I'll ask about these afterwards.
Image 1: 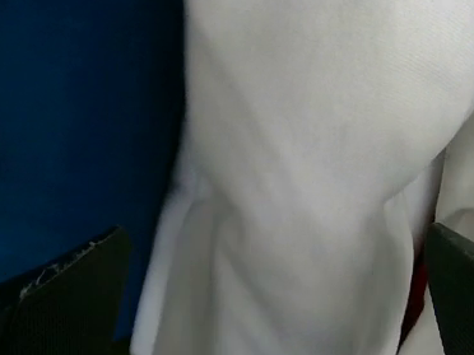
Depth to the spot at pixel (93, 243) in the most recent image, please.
about 5.1 inches
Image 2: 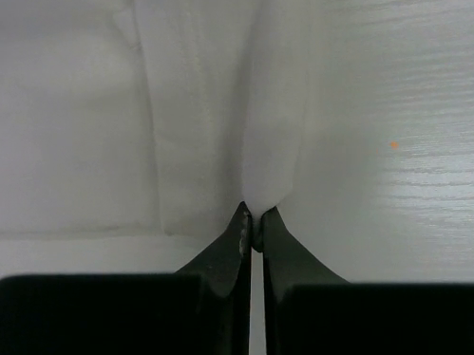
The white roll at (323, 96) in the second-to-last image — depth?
about 4.8 inches
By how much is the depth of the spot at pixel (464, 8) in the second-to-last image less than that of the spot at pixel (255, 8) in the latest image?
1.4 inches
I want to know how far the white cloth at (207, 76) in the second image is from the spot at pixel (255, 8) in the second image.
about 1.3 inches
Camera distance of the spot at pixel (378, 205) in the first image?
about 5.3 inches
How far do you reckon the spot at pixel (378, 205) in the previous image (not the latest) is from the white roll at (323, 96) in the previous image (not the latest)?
about 1.4 inches
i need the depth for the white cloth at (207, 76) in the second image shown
about 6.2 inches
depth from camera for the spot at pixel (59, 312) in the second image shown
about 1.3 inches
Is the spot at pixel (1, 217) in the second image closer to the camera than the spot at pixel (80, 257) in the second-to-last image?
no
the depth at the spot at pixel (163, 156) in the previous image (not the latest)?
about 7.9 inches
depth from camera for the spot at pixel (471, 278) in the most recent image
about 5.7 inches
